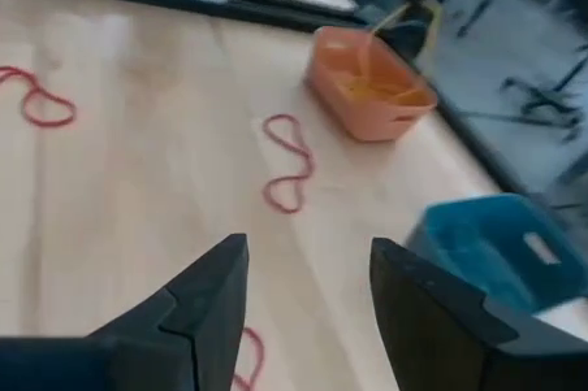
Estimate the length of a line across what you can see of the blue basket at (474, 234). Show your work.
Real size ≈ 14.3 cm
Edges: (435, 205), (586, 293)
Size in pixels = sqrt((586 - 435)^2 + (293 - 205)^2) = 175 px
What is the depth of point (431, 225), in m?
0.357
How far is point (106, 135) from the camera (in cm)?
35.4
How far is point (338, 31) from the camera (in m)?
0.530
